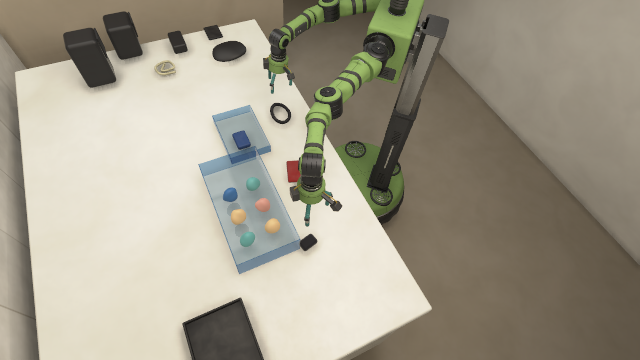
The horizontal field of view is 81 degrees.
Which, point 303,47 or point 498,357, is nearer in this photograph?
point 498,357

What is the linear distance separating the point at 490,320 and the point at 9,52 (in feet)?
10.011

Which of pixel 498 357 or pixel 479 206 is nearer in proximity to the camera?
pixel 498 357

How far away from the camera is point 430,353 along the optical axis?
199.5 centimetres

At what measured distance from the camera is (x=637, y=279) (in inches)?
90.82

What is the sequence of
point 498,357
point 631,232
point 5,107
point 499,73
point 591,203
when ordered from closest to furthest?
point 5,107 < point 498,357 < point 631,232 < point 591,203 < point 499,73

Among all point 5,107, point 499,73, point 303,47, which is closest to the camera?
point 5,107

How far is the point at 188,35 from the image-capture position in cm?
203.9

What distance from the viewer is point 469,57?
10.041 feet

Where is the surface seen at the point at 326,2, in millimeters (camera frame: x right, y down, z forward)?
(27, -729, 1535)

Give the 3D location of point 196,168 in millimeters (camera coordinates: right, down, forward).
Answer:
(-522, -49, 1579)

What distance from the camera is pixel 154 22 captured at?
7.645 feet

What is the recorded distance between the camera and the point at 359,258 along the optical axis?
4.629 ft

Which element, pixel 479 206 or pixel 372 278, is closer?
pixel 372 278

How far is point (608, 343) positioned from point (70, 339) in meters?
2.601

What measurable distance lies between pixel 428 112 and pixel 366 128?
54.5cm

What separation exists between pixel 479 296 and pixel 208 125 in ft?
5.836

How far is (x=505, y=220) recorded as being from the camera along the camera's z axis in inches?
97.26

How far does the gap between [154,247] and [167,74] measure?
3.008ft

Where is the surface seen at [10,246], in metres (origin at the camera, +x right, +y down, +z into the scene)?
(-1.136, 0.244, 1.371)

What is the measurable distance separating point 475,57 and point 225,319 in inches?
108.95

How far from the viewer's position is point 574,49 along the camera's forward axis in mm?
2277

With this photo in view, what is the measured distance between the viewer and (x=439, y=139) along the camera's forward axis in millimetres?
2812
